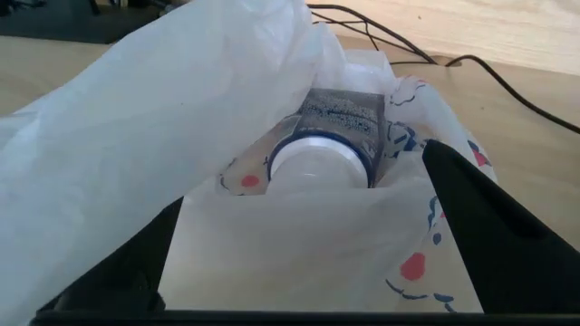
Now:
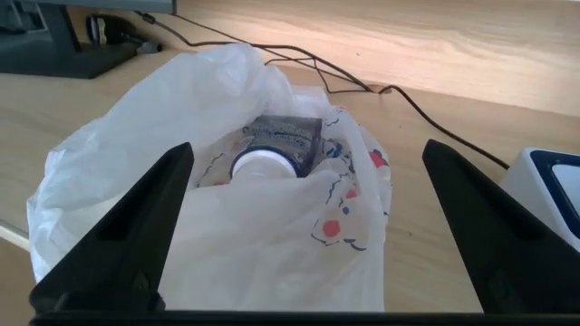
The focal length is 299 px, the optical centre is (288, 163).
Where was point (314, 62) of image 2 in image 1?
[366, 27]
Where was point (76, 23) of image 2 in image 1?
out of view
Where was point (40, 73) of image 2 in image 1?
[52, 37]
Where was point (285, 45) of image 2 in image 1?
[329, 5]
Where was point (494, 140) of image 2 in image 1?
out of view
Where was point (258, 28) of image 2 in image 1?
out of view
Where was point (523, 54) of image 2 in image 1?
out of view
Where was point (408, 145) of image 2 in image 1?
[499, 133]
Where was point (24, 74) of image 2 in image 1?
[36, 38]
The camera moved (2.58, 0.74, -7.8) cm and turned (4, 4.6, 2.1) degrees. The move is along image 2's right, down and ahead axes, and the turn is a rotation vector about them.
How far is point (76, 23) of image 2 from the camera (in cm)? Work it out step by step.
Match in image 1: out of view, so can't triangulate
Depth ≈ 64.1 cm
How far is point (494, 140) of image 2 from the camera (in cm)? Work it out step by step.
Match in image 1: out of view, so can't triangulate
Depth ≈ 40.6 cm
